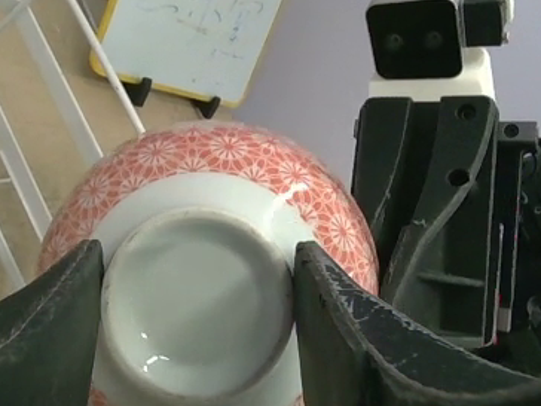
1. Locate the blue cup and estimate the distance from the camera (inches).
I can't see the blue cup here.
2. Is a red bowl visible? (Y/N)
Y
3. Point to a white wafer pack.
There isn't a white wafer pack in this view.
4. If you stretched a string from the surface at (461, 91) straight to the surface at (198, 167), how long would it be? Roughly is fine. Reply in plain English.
The straight-line distance between the surface at (461, 91) and the surface at (198, 167) is 6 inches.
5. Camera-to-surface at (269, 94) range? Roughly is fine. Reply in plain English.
In camera coordinates, the surface at (269, 94) has a depth of 32 inches.
